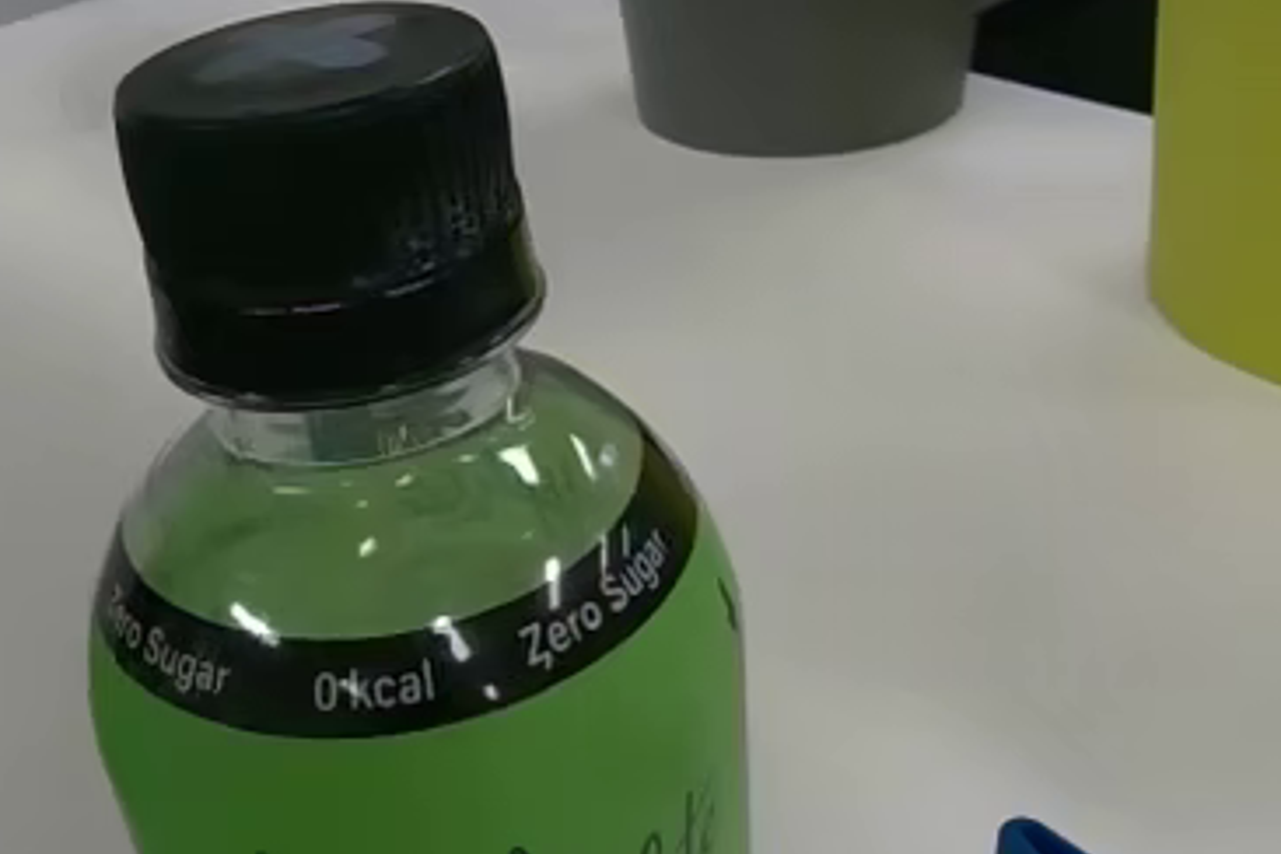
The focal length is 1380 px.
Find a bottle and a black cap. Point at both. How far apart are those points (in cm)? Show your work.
Bottle: pixel (421, 719), depth ≈ 10.6 cm
Black cap: pixel (369, 197), depth ≈ 9.7 cm
Gap in the image plane ≈ 3.8 cm
Depth gap = 10.6 - 9.7 = 0.9 cm
Total distance = √(gap in the image plane² + depth gap²) = √(3.8² + 0.9²) = 3.9 cm
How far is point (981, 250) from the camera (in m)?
0.514
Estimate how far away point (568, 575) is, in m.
0.111
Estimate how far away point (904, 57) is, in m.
0.589
